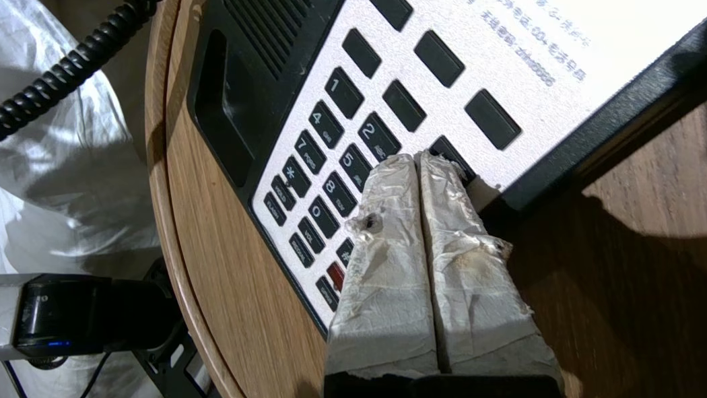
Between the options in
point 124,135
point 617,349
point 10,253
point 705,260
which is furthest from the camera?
point 10,253

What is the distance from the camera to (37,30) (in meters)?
0.397

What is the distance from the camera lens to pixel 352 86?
14.0cm

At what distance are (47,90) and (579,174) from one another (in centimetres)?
28.0

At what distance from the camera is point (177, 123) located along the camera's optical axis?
1.017ft

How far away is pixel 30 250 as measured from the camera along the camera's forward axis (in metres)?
0.640

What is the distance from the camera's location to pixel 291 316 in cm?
26.0

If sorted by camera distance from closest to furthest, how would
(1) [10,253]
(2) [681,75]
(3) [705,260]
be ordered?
(2) [681,75] → (3) [705,260] → (1) [10,253]

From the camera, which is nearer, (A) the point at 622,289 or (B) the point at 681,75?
(B) the point at 681,75

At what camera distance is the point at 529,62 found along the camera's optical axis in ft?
0.327

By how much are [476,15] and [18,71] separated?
46.8 cm

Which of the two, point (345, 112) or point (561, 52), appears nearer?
point (561, 52)

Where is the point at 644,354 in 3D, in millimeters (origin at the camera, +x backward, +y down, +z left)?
(-133, 50, -94)

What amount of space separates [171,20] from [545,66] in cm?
26.7

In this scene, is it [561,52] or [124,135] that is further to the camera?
[124,135]

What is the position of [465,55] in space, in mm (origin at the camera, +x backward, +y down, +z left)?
(-110, -37, -29)

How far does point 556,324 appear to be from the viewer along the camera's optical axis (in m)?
0.151

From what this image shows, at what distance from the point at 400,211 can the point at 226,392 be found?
276mm

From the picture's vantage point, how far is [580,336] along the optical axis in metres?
0.146

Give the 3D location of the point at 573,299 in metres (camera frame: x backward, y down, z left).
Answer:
(-0.146, 0.035, -0.077)

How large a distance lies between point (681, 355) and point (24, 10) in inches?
20.09

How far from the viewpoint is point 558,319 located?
151 millimetres
